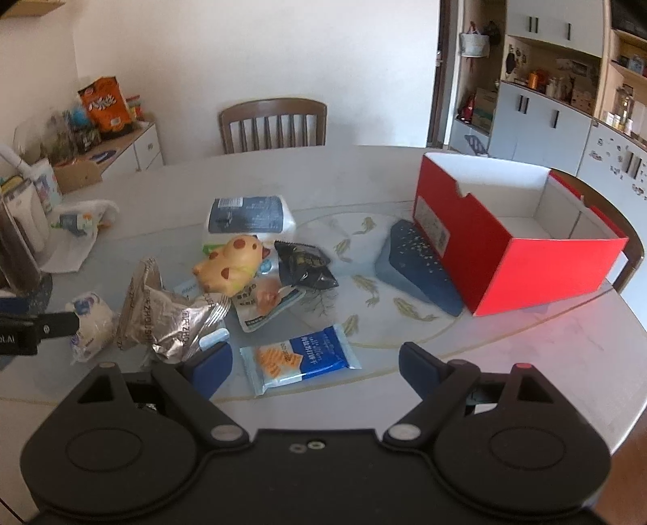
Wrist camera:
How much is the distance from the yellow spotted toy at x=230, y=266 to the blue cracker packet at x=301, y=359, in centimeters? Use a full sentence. From the yellow spotted toy at x=230, y=266 to the blue cracker packet at x=301, y=359 it is 10.9 centimeters.
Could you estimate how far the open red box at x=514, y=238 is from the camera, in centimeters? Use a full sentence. The range from the camera to the open red box at x=514, y=238 is 22.5 centimeters.
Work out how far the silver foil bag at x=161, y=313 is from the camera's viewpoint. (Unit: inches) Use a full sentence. The distance from the camera to the silver foil bag at x=161, y=313 is 8.9 inches.
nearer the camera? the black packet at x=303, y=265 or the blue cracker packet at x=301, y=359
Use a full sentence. Of the black packet at x=303, y=265 and the blue cracker packet at x=301, y=359, the shallower in depth is the blue cracker packet.
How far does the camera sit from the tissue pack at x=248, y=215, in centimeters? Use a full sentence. The z-distance from the camera to the tissue pack at x=248, y=215 is 34.9 centimeters.
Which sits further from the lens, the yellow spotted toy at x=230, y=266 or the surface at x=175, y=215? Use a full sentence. In this photo, of the surface at x=175, y=215 and the yellow spotted toy at x=230, y=266, the more distant one is the surface at x=175, y=215.
